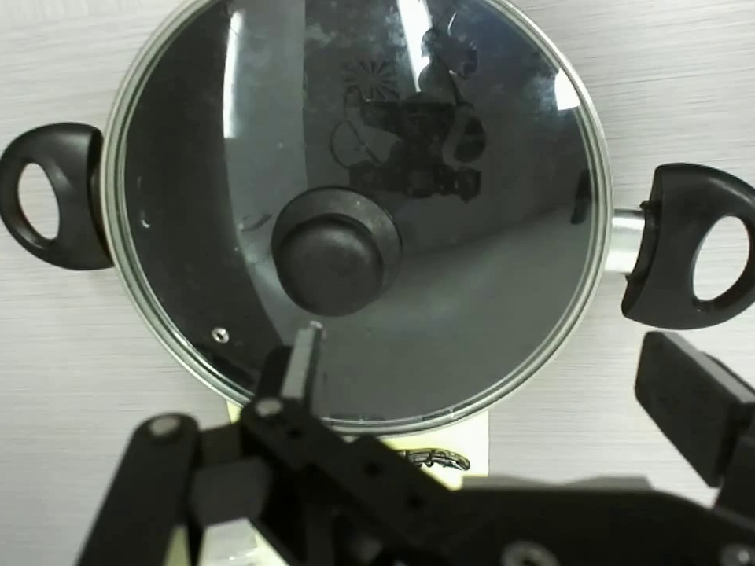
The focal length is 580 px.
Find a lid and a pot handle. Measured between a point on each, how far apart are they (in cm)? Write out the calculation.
Lid: pixel (480, 267), depth ≈ 28.4 cm
Pot handle: pixel (670, 262), depth ≈ 26.9 cm
Difference in the image plane ≈ 8.6 cm
Depth difference = 28.4 - 26.9 = 1.5 cm
Distance = √(difference in the image plane² + depth difference²) = √(8.6² + 1.5²) = 8.7 cm
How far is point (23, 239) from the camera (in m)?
0.310
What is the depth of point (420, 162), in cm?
27.4
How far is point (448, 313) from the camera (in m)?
0.290
